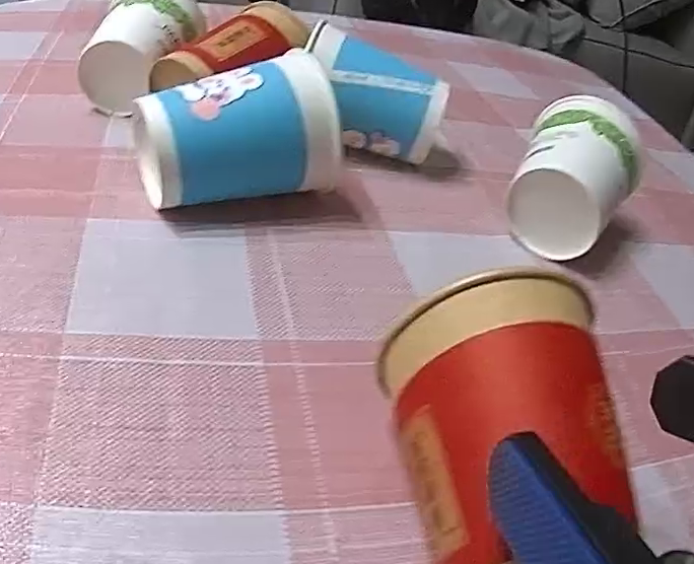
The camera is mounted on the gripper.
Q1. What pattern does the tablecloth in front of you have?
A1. Pink and white checks

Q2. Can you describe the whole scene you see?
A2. Several paper cups in red, blue, and white with green are on a table covered with a checked cloth. Most of them are lying on their sides, and a red one is close to your gripper. Something dark and grey is visible in the background beyond the table.

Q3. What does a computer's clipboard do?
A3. It temporarily holds data you copy or cut so that you can paste it elsewhere.

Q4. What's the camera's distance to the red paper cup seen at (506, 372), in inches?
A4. ~6.1 inches

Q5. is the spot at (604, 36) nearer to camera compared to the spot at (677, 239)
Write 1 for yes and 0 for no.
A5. 0

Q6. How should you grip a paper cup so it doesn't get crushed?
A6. Gently, with light, even pressure

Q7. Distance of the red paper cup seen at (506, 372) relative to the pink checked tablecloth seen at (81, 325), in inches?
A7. ~6.0 inches

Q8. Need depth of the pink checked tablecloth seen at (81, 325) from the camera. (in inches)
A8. ~8.6 inches

